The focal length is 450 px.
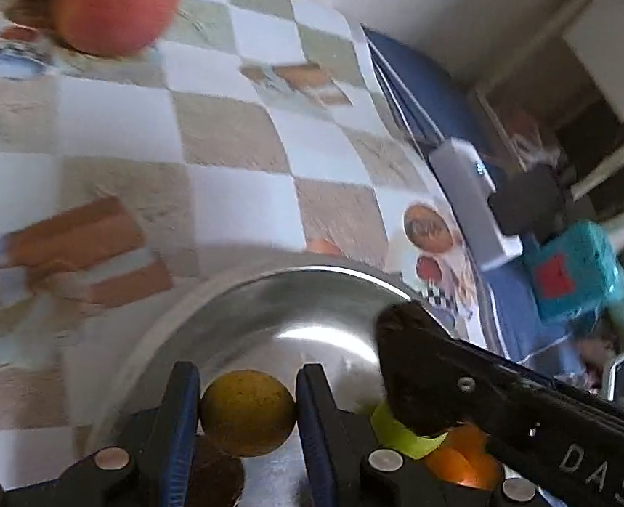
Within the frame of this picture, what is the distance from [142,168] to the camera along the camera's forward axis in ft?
0.674

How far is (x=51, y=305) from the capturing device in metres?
0.158

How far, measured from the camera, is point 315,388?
0.347 ft

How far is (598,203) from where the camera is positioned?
2.296 feet

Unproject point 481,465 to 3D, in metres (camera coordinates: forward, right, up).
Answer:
(0.225, 0.102, -0.120)

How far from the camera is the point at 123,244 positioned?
0.186 metres

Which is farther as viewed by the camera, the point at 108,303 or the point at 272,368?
the point at 272,368

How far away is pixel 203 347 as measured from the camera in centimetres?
17.8

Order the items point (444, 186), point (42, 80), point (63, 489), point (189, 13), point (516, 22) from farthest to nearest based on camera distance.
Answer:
point (516, 22), point (444, 186), point (189, 13), point (42, 80), point (63, 489)

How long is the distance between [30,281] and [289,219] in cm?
14.0

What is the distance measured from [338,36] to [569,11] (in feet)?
1.152

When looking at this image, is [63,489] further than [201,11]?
No

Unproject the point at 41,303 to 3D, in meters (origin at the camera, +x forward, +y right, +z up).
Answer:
(0.156, -0.108, -0.021)

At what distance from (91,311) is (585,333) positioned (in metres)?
0.504

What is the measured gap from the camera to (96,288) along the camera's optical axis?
17.2 centimetres

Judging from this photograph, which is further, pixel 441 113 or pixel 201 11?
pixel 441 113

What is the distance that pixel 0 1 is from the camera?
20.8cm

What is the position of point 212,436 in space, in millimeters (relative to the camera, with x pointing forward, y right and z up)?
(110, -25, -49)

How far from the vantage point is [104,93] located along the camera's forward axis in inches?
8.50

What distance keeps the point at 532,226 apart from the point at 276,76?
0.240 meters

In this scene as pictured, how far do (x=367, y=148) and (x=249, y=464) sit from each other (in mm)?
235

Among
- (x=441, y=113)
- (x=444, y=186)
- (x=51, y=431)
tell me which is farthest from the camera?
(x=441, y=113)

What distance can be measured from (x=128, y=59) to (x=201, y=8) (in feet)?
0.337
